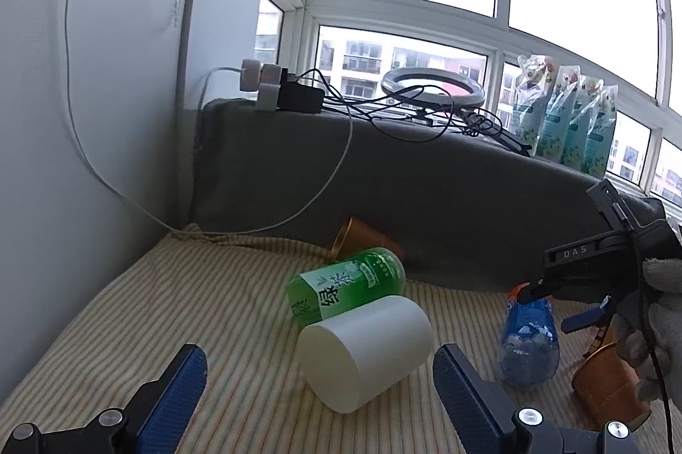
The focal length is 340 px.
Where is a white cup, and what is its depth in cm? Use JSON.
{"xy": [355, 354], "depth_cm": 22.0}
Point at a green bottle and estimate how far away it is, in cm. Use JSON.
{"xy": [325, 291], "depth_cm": 30.5}
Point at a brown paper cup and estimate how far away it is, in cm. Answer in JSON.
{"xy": [600, 378], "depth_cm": 22.1}
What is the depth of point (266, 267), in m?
0.43
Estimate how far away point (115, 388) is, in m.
0.23
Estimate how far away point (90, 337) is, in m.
0.27
